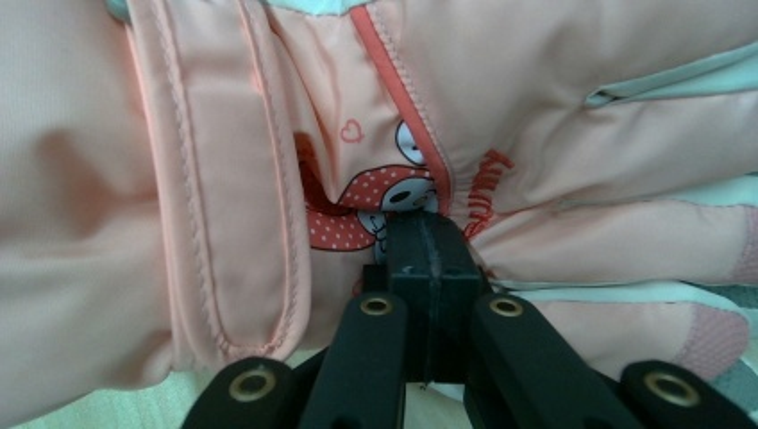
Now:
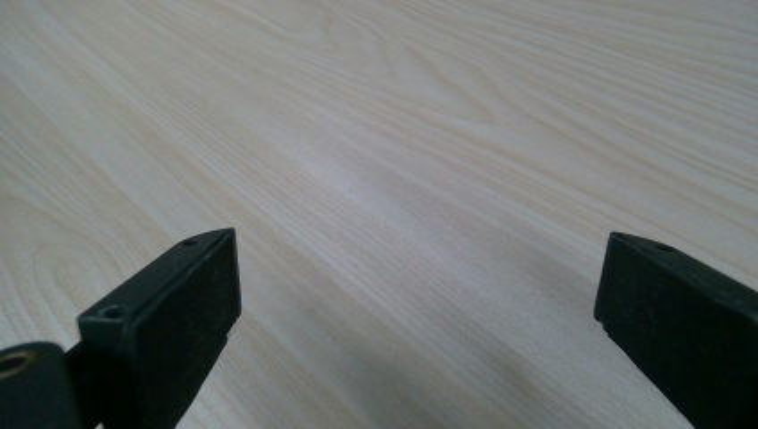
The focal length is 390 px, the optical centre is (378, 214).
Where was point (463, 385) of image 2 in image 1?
out of view
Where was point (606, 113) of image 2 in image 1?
out of view
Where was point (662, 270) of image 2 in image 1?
on the gripper
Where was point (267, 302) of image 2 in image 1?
out of view
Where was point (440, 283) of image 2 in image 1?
out of view
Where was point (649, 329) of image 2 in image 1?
on the gripper
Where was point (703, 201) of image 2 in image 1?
out of view
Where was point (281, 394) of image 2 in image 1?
out of view
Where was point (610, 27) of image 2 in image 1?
out of view
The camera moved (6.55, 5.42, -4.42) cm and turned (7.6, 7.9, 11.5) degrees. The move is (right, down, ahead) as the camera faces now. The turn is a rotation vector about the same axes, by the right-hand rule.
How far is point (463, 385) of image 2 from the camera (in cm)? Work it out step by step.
In image 1: out of view, so can't triangulate
Estimated depth ≈ 12.2 cm
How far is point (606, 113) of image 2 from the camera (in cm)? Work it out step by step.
In image 1: out of view, so can't triangulate
Estimated depth ≈ 17.8 cm
